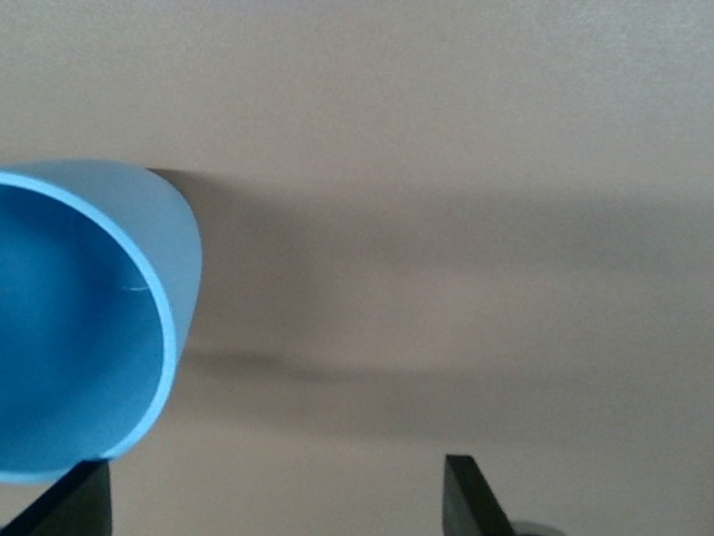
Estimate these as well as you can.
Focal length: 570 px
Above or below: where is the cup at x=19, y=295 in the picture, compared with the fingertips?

Above

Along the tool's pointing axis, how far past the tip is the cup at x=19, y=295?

1.3in

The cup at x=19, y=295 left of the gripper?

Yes

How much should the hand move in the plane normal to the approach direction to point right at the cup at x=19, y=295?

Left: 3.6in and up: 1.7in

